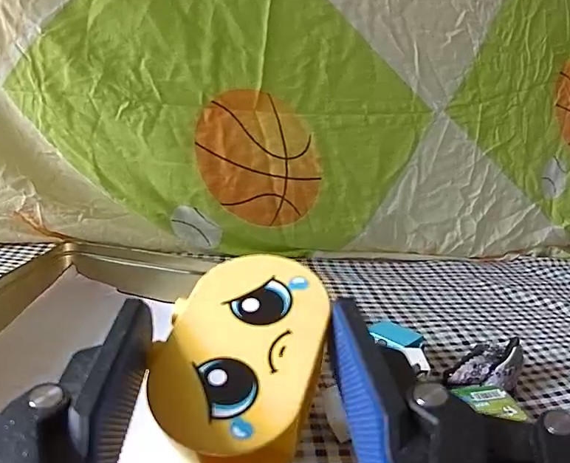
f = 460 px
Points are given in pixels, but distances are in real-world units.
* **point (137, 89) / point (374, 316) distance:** 34.9 centimeters.
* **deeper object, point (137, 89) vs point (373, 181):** Point (373, 181).
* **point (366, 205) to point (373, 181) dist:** 3.2 centimeters.
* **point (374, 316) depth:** 43.8 centimeters.
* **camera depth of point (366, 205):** 56.8 centimeters.
